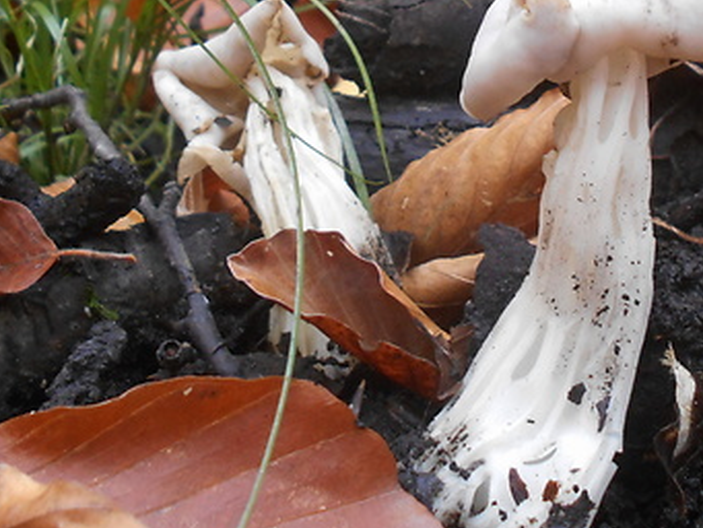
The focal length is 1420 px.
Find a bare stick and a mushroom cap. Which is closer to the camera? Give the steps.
Bare stick: pixel (153, 219), depth: about 22.5 cm
Mushroom cap: pixel (613, 17), depth: about 17.8 cm
Comparison: 17.8 < 22.5
Answer: mushroom cap
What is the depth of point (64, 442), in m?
0.175
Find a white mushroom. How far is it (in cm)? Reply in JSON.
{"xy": [586, 229], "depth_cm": 19.1}
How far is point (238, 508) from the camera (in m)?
0.172
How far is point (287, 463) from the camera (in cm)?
17.6
